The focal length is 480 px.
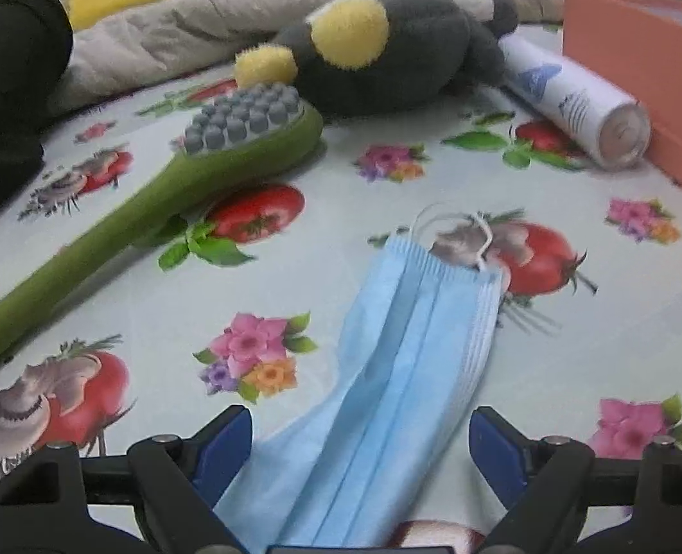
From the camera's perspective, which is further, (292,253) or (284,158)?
(284,158)

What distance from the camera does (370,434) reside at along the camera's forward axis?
0.168 meters

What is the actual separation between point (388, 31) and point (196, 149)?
157mm

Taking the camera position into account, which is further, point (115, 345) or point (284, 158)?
point (284, 158)

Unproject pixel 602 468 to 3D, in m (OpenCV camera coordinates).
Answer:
(0.056, 0.040, 0.086)

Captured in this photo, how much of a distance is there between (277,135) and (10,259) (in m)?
0.238

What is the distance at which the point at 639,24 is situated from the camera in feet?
0.940

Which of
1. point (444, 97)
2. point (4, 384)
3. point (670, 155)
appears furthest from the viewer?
point (444, 97)

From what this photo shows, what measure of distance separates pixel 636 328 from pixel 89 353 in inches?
11.25

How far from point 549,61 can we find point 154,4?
54.8 cm

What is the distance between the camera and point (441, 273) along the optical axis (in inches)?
9.09

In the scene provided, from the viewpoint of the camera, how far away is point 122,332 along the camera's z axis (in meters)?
0.246

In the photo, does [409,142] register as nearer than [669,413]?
No

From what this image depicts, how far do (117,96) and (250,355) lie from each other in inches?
20.94

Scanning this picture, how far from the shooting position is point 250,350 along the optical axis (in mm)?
226

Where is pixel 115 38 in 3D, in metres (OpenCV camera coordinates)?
(-0.334, -0.356, 0.590)

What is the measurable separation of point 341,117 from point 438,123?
8.5cm

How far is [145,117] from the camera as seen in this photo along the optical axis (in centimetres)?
49.0

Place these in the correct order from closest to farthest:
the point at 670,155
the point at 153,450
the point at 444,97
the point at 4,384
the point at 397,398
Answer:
the point at 153,450
the point at 397,398
the point at 4,384
the point at 670,155
the point at 444,97

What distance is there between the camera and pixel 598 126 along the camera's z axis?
298mm

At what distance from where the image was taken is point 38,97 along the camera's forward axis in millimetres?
475

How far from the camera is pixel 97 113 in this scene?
544 mm

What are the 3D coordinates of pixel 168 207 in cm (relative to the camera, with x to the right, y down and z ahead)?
(-11.5, -4.7, 30.5)
